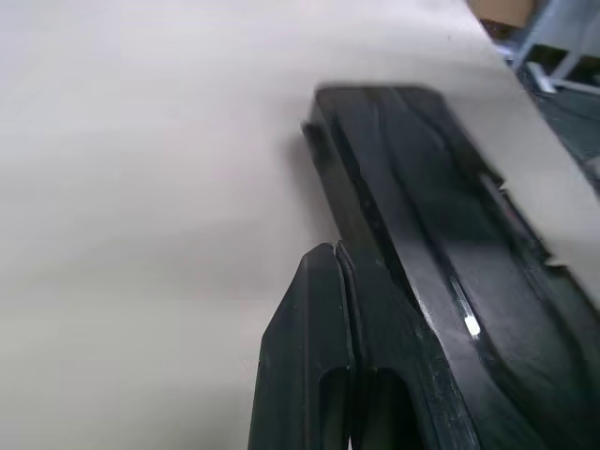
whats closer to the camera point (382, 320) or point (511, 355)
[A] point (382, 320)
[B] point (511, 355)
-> A
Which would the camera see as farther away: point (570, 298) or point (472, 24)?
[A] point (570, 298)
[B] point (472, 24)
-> B
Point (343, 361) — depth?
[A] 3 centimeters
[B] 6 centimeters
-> B
